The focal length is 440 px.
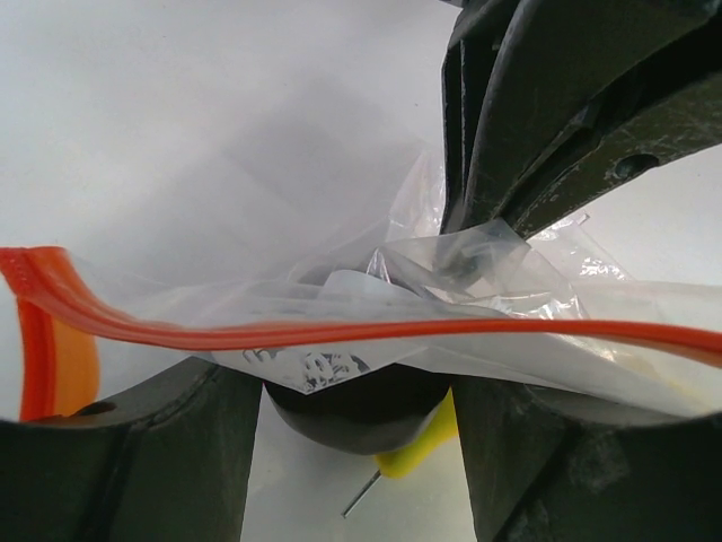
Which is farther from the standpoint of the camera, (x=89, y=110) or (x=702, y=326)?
(x=89, y=110)

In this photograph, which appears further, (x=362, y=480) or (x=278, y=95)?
(x=278, y=95)

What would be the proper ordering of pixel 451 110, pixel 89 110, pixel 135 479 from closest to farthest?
pixel 135 479 → pixel 451 110 → pixel 89 110

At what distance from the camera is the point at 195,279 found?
197 mm

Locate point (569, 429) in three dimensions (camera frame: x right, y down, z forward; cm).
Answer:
(2.9, 2.2, 6.2)

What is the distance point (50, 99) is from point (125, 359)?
17.2 cm

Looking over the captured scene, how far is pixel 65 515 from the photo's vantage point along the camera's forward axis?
0.05 meters

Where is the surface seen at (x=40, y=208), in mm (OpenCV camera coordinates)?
(-158, -31, 211)

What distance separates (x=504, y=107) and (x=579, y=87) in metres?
0.01

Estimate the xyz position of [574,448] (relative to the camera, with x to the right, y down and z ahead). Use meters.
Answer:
(0.029, 0.025, 0.061)

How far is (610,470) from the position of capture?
5.3 cm

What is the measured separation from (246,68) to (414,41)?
0.11 meters

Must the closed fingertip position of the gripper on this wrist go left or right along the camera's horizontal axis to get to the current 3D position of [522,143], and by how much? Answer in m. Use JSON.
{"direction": "right", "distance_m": 0.038}

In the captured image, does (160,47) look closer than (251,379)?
No

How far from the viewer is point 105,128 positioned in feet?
0.79

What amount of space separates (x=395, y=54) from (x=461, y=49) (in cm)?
17.7

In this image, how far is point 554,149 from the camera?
0.10m

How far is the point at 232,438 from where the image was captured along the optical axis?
0.11 metres

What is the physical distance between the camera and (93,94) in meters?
0.25

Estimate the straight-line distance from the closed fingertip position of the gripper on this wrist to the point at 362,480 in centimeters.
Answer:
5.9

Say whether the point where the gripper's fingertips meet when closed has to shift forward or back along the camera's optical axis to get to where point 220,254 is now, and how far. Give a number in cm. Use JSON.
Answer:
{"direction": "forward", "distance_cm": 5.5}

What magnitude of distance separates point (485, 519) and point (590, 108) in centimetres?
9.4

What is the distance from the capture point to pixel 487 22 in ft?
0.35

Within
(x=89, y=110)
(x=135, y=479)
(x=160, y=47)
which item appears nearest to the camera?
(x=135, y=479)

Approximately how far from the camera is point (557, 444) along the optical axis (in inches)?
2.58

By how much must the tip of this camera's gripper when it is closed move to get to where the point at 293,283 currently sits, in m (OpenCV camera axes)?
(-0.029, -0.013, 0.045)
